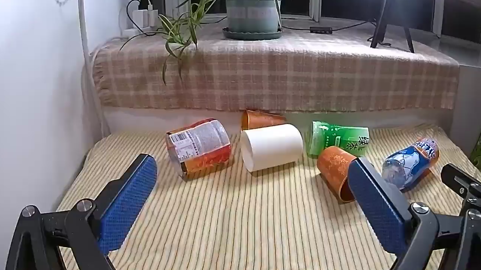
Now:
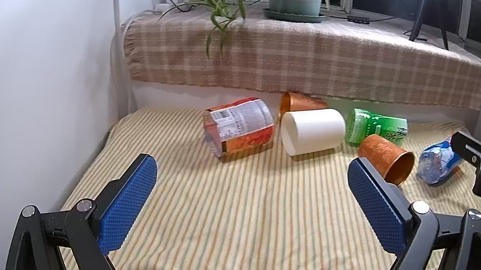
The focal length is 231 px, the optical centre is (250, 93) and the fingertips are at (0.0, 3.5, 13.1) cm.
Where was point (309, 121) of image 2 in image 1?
[264, 138]
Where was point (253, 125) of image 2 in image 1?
[209, 145]
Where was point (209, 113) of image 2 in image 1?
[169, 136]
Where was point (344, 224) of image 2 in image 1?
[301, 236]
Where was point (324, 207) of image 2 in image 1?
[280, 221]
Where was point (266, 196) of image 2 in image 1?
[225, 211]
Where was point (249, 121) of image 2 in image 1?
[205, 141]
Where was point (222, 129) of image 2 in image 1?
[179, 151]
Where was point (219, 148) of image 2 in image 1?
[180, 168]
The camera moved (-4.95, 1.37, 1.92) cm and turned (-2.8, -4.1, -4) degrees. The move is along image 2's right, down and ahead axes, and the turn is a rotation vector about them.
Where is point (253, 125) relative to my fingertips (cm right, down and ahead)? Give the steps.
Same point in image 1: (209, 145)
Lens distortion: small
Without the rotation = (209, 145) rotated by (2.8, 4.1, 4) degrees = (223, 130)
Parallax in x = 223 - 253 = -30 px
Pixels from centre = 223 - 250 = -27 px
Depth = (focal length · move right - pixels from centre · move ahead) / parallax = (231 · (-4.95) - (-27) · 1.92) / (-30) = (-1143.45 - (-51.84)) / (-30) = -1091.61 / (-30) = 36.4 cm
Right of the camera = (x - centre x) · depth / focal length = (253 - 250) · 36.4 / 231 = 0.5 cm
Down from the camera = (y - centre y) · depth / focal length = (125 - 93) · 36.4 / 231 = 5.0 cm
Offset = (right, down, depth) - fingertips = (0.5, 5.0, 36.4) - (0.0, 3.5, 13.1) = (0.5, 1.5, 23.3) cm
Would closing now pinch that exact spot? no
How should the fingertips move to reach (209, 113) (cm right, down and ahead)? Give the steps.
Same point in image 1: (169, 136)
Lens distortion: too large to triangulate
Estimated depth ≈ 35.1 cm
Right of the camera = (x - centre x) · depth / focal length = (209 - 250) · 35.1 / 231 = -6.2 cm
Down from the camera = (y - centre y) · depth / focal length = (113 - 93) · 35.1 / 231 = 3.0 cm
Offset = (right, down, depth) - fingertips = (-6.2, 3.0, 35.1) - (0.0, 3.5, 13.1) = (-6.2, -0.5, 22.0) cm
Would closing now pinch that exact spot? no
